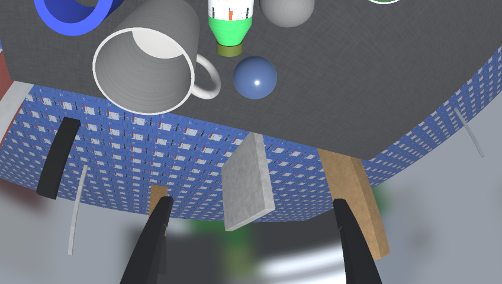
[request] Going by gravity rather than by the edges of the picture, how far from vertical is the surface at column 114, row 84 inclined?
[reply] about 2°
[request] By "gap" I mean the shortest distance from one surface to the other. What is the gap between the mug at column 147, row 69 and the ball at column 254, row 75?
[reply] about 20 mm
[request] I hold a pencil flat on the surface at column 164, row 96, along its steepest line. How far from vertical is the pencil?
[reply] about 2°
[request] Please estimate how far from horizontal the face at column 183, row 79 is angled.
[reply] about 88°
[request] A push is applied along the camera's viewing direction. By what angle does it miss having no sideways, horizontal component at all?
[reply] about 56°
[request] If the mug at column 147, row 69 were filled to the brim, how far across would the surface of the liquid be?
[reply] about 88 mm
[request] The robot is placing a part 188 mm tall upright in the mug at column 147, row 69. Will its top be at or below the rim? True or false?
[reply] false
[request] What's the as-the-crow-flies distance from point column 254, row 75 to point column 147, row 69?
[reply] about 129 mm
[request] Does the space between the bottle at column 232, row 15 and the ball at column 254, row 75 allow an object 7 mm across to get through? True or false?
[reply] true
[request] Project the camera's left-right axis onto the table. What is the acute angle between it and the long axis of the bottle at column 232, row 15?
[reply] about 85°
